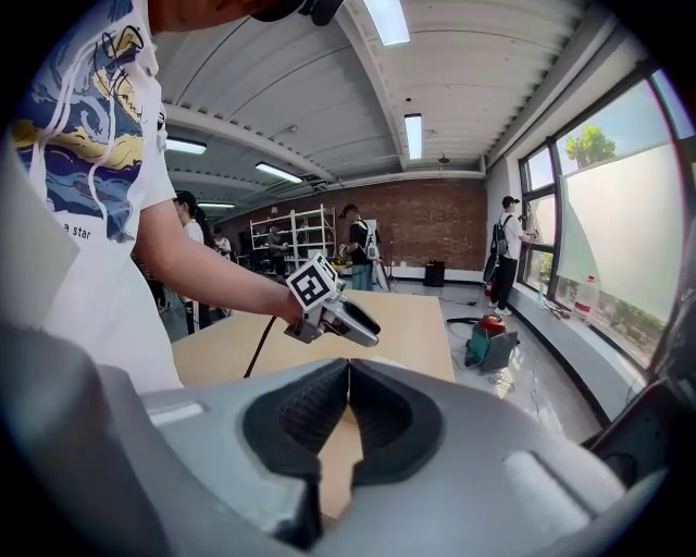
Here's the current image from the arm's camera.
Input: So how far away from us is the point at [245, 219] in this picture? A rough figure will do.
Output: 5.5 m
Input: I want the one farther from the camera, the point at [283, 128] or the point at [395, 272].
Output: the point at [395, 272]
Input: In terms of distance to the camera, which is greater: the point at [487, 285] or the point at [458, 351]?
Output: the point at [487, 285]
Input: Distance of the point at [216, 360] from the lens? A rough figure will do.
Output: 0.4 m
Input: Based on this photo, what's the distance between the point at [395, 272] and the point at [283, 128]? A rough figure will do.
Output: 3.8 m
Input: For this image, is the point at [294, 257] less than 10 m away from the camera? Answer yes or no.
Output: yes
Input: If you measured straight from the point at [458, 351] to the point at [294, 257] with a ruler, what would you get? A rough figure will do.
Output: 4.4 m
